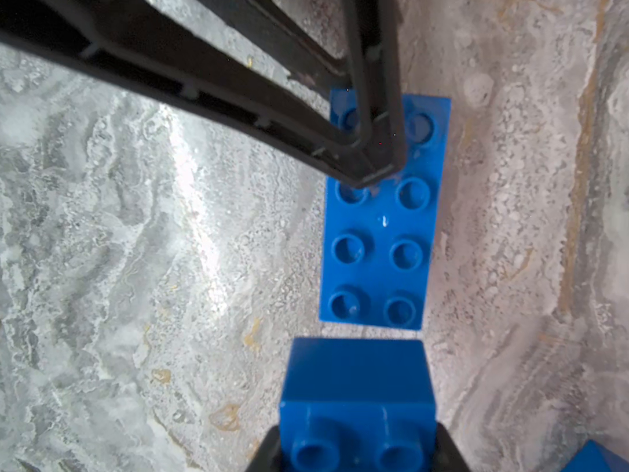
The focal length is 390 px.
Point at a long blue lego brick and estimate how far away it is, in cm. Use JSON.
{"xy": [377, 245], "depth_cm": 11.2}
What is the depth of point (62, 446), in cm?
19.0
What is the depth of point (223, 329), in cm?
16.7
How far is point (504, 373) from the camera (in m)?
0.163
